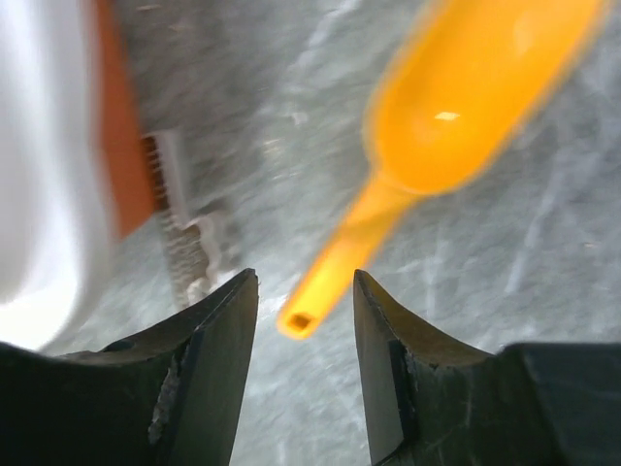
**the depth at the litter box at <39, 147>?**
12.0 centimetres

**Next: the spot at pixel <401, 404> or the spot at pixel <149, 85>, which is closer to the camera?**
the spot at pixel <401, 404>

**Distance from camera: which is greater, the spot at pixel <64, 112> or the spot at pixel <184, 87>?**
the spot at pixel <184, 87>

**Taking the spot at pixel <280, 96> as the reference, how far behind it is the spot at pixel <150, 248> in depth?**
3.5 centimetres

**Estimate depth: the spot at pixel <217, 280>.**
24.2 centimetres

**I need the actual distance from the spot at pixel <217, 280> to the litter box at <39, 147>, not the on-screen one.**
13.7 centimetres

**Find the real distance, not the image one, between the spot at pixel <64, 112> and the spot at pixel <280, 96>.**
11.8 centimetres

**In the actual world, the spot at pixel <401, 404> is how far from the spot at pixel <150, 248>?**
22.7 centimetres

